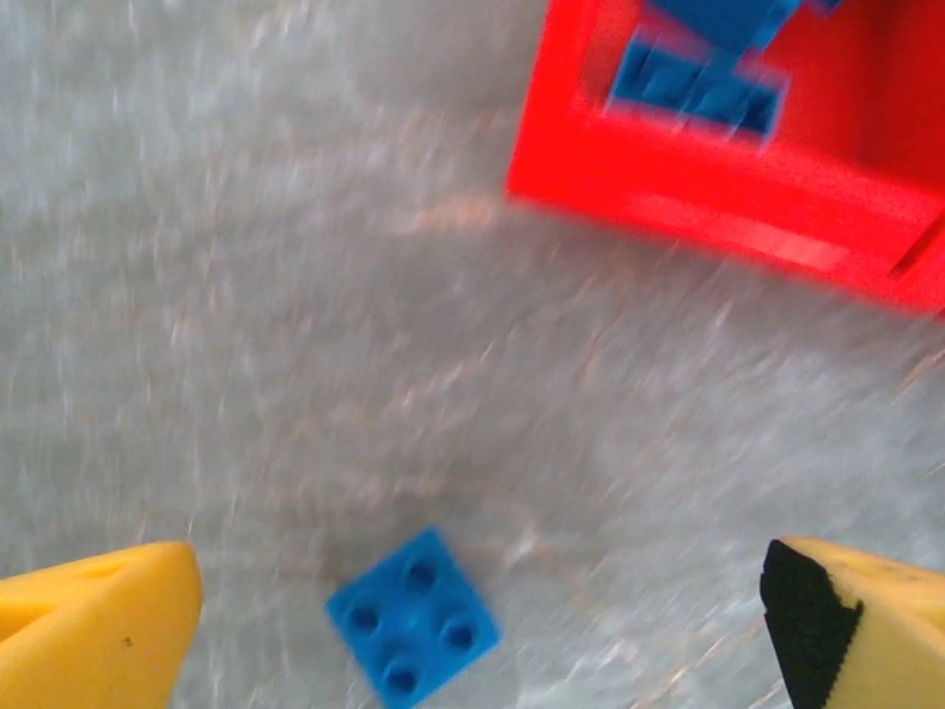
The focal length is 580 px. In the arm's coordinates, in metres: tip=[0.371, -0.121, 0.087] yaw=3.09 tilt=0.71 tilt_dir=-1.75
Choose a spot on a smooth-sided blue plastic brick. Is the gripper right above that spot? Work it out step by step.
Smooth-sided blue plastic brick: at (411, 619)
Where the gripper would land: (453, 548)
Offset right in the image ≈ -0.010 m
Offset up in the image ≈ -0.017 m
Image right, in the arm's axes = (cos(yaw), sin(yaw)) = (cos(3.09), sin(3.09)) = (-0.999, 0.052)
Image up, in the arm's axes = (-sin(yaw), cos(yaw)) = (-0.052, -0.999)
Move = offset right × image right + offset up × image up = -0.010 × (-0.999, 0.052) + (-0.017) × (-0.052, -0.999) = (0.011, 0.016) m
Target = tip + move = (0.371, -0.121) + (0.011, 0.016) = (0.382, -0.105) m
Distance to move = √(0.011² + 0.016²) = 0.019 m
Lined up (within 0.02 m)? 0.019 < 0.02, so yes
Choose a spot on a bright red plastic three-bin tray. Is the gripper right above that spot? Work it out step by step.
Bright red plastic three-bin tray: at (834, 203)
Where the gripper would land: (453, 548)
Offset right in the image ≈ 0.092 m
Offset up in the image ≈ 0.080 m
Image right, in the arm's axes = (cos(yaw), sin(yaw)) = (cos(3.09), sin(3.09)) = (-0.999, 0.052)
Image up, in the arm's axes = (-sin(yaw), cos(yaw)) = (-0.052, -0.999)
Move = offset right × image right + offset up × image up = 0.092 × (-0.999, 0.052) + 0.080 × (-0.052, -0.999) = (-0.096, -0.075) m
Target = tip + move = (0.371, -0.121) + (-0.096, -0.075) = (0.275, -0.196) m
Distance to move = √((-0.096)² + (-0.075)²) = 0.122 m
Lined up (within 0.02 m)? 0.122 ≥ 0.02, so no
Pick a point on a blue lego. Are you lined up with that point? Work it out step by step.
Blue lego: at (657, 77)
Where the gripper would land: (453, 548)
Offset right in the image ≈ 0.059 m
Offset up in the image ≈ 0.129 m
Image right, in the arm's axes = (cos(yaw), sin(yaw)) = (cos(3.09), sin(3.09)) = (-0.999, 0.052)
Image up, in the arm's axes = (-sin(yaw), cos(yaw)) = (-0.052, -0.999)
Move = offset right × image right + offset up × image up = 0.059 × (-0.999, 0.052) + 0.129 × (-0.052, -0.999) = (-0.066, -0.126) m
Target = tip + move = (0.371, -0.121) + (-0.066, -0.126) = (0.305, -0.247) m
Distance to move = √((-0.066)² + (-0.126)²) = 0.142 m
Lined up (within 0.02 m)? 0.142 ≥ 0.02, so no
